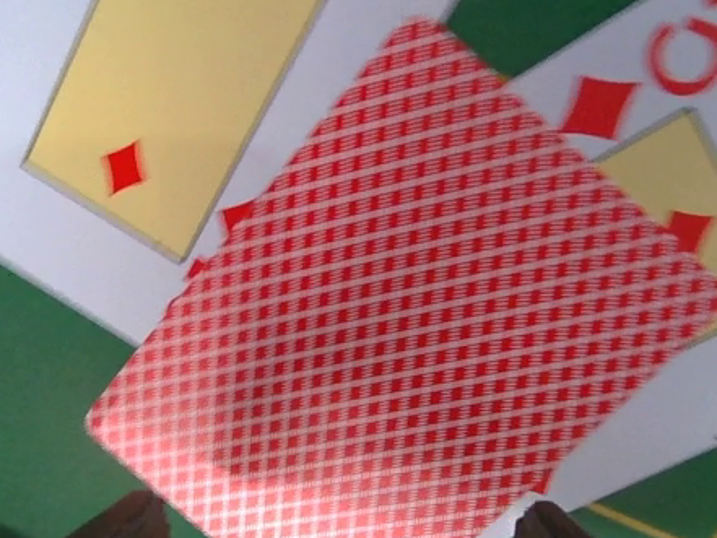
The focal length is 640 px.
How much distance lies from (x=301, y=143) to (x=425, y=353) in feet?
0.123

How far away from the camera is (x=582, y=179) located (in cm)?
9.4

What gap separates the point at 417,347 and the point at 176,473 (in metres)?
0.048

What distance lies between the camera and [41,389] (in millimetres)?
109

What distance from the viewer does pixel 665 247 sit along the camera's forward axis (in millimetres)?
94

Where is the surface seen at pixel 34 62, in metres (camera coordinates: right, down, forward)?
(-0.051, -0.033, 0.101)

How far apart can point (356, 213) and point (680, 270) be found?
48 millimetres

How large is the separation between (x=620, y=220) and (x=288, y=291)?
0.051m

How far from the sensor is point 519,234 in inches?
3.78

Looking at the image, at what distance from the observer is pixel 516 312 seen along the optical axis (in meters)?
0.098

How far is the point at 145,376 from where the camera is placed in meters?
0.106

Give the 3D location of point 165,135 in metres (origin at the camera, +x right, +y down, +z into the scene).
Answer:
(-0.030, -0.021, 0.100)

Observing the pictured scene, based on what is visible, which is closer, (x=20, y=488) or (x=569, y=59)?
(x=569, y=59)

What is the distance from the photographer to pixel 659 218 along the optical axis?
3.69 inches

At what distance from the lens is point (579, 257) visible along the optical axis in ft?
0.313

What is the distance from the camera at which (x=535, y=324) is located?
98mm

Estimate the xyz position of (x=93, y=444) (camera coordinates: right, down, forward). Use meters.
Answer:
(-0.047, 0.031, 0.110)

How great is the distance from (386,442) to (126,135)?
0.212 feet

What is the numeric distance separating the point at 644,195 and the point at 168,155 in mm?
72
